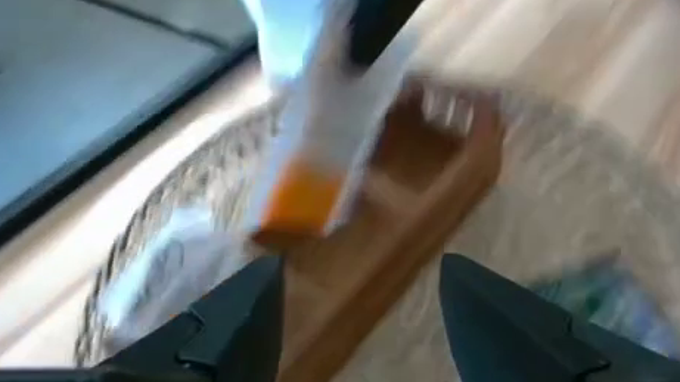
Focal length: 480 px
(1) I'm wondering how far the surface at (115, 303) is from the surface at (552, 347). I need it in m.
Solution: It's about 0.201 m.
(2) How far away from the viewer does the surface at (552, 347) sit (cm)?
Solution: The depth is 6.6 cm.
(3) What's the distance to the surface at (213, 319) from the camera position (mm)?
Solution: I'd say 70 mm.
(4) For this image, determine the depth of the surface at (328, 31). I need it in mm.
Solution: I'd say 162 mm.
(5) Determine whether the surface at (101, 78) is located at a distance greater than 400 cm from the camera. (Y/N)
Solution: N
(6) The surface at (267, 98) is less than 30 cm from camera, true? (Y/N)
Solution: N
